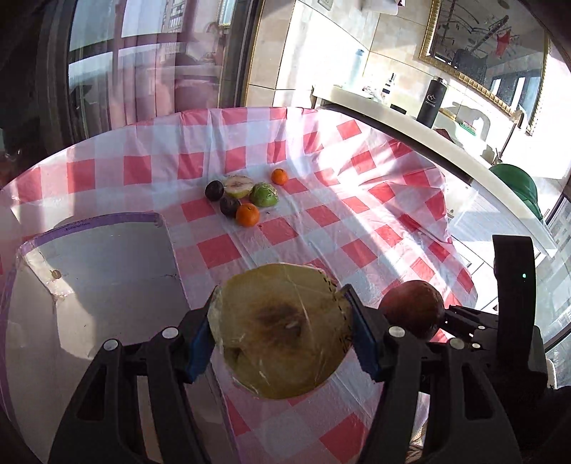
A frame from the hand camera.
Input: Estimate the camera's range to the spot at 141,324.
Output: 8.8 inches
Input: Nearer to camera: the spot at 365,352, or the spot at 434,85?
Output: the spot at 365,352
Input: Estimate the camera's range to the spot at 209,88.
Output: 22.3 inches
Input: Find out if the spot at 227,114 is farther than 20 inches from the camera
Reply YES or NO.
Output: NO
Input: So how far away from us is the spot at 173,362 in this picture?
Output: 2.4 inches
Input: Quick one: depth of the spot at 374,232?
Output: 17.6 inches
